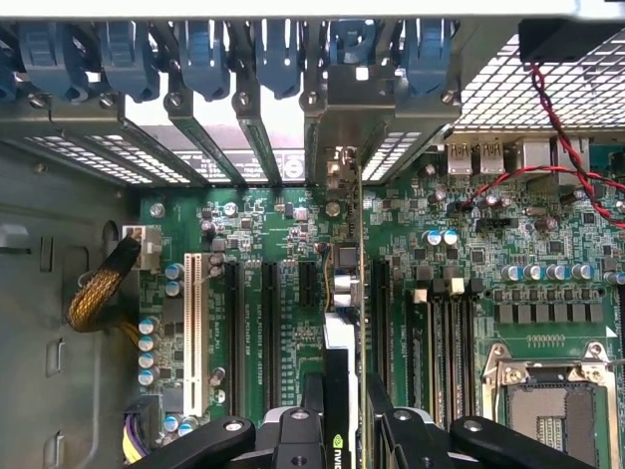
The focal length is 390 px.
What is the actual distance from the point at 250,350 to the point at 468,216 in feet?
0.480

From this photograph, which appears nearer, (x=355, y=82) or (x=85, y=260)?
(x=355, y=82)

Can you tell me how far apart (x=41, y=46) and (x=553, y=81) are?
0.530ft

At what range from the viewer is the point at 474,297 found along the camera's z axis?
0.216 meters

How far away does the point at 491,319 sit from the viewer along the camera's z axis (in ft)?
0.729

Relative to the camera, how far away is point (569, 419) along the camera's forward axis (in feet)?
0.713

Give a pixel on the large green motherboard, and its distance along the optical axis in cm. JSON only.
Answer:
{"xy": [513, 243], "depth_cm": 22.6}

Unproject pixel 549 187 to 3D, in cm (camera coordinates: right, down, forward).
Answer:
(13.3, -2.6, 21.8)

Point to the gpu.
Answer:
(342,391)

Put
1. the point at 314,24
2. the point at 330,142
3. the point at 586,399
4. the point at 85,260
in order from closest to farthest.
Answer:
the point at 314,24 < the point at 330,142 < the point at 85,260 < the point at 586,399

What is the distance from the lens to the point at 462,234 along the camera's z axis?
226 millimetres

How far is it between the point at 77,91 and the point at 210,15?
5.9cm

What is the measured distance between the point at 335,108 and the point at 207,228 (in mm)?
130

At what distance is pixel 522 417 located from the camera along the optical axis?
21.7cm

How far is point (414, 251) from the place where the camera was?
0.225m

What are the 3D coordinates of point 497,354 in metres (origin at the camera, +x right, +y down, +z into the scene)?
(0.105, 0.069, 0.221)

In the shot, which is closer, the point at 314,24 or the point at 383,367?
the point at 314,24

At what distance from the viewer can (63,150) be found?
144 mm

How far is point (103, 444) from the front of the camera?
0.633 ft
